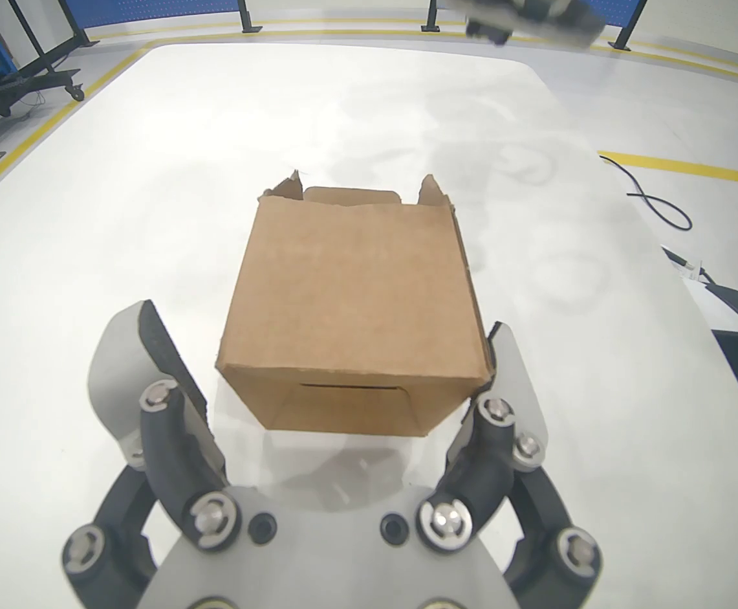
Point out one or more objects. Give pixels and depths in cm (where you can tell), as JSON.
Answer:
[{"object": "carton", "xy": [353, 300], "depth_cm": 10.4}, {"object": "black cable", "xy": [654, 204]}]

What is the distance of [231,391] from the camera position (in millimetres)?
161

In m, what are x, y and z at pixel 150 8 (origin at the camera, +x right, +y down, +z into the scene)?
(-1.746, -2.411, 2.173)

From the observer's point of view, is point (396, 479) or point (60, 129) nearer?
point (396, 479)

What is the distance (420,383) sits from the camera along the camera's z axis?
95 mm

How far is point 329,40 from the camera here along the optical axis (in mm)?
2247

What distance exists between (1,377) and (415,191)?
1.048 ft

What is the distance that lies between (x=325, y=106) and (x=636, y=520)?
43.1 cm

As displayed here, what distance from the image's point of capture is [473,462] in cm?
7.2

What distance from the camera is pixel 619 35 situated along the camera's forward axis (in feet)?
8.083

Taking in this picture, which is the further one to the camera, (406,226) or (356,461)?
(356,461)

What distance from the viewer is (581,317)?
21.4 cm

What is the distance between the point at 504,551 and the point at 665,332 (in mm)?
181

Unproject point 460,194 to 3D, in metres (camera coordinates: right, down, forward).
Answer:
(0.079, -0.095, 0.278)

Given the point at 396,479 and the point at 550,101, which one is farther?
the point at 550,101

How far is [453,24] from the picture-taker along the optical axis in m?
2.433

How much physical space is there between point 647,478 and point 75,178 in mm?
473

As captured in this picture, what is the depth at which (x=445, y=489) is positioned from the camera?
0.067 metres
